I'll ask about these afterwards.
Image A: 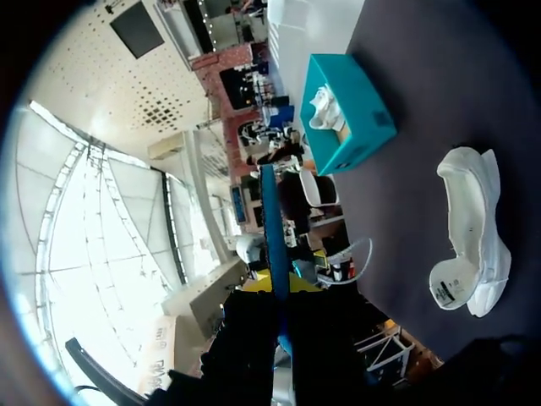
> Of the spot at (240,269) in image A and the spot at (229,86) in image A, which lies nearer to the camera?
the spot at (229,86) in image A
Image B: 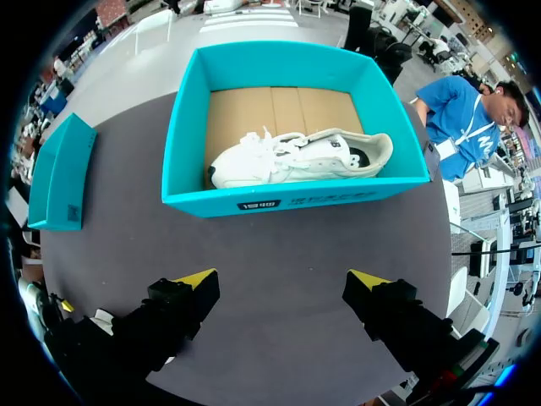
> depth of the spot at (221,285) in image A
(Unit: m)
about 6.26m
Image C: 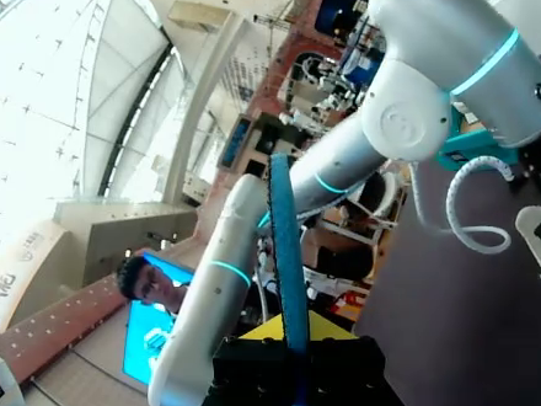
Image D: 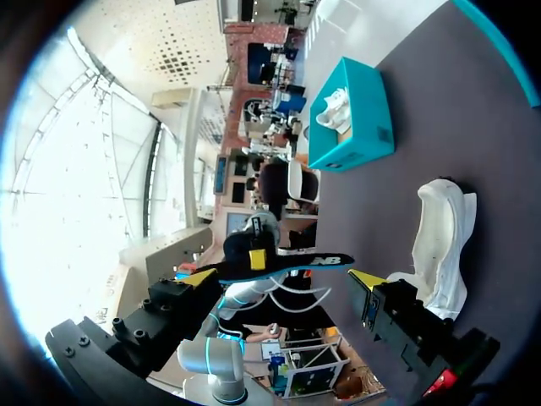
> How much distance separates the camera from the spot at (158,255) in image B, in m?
about 0.27m
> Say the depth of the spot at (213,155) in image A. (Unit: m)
about 6.68m
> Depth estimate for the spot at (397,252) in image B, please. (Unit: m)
about 0.33m
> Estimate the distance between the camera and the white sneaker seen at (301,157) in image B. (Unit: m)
about 0.23m
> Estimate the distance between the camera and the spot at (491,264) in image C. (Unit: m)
about 0.39m
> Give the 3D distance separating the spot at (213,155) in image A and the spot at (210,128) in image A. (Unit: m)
about 1.14m
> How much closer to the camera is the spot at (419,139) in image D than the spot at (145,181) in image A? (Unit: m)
5.51m
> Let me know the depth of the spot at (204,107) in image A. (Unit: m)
about 5.49m
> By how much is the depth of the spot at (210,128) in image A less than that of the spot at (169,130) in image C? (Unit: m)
1.21m
